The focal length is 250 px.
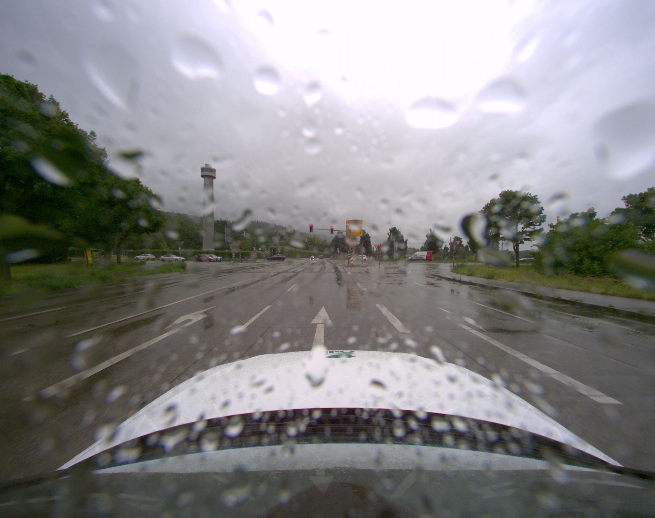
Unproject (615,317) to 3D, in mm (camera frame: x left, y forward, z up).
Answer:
(-7993, 6892, -1605)

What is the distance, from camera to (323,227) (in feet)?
132

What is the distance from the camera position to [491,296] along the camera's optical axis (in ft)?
31.7

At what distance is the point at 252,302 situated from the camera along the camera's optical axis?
8.16 metres

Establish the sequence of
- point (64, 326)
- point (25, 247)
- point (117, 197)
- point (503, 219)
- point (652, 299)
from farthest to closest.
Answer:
point (25, 247) > point (503, 219) > point (117, 197) > point (652, 299) > point (64, 326)

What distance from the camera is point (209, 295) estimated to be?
9769 mm

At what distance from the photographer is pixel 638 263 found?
18.8 metres

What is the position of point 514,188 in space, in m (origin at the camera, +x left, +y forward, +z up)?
(-21.91, 28.99, 8.11)

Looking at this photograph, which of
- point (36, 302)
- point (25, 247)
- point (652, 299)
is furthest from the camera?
point (25, 247)

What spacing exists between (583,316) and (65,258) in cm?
5886

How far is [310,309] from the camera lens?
23.3 ft

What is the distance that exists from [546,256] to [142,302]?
30943 mm

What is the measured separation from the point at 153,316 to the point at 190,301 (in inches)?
78.4

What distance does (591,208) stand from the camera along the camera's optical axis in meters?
29.4

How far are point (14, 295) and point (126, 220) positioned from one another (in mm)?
16542

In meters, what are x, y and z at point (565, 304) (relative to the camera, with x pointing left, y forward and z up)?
(-8.13, 8.49, -1.52)

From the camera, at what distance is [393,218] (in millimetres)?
38644

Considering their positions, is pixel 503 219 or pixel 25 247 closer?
pixel 503 219

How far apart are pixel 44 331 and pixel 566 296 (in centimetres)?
1479

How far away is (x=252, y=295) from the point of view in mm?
9665

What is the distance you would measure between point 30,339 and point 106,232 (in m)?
22.7

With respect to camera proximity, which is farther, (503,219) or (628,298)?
(503,219)
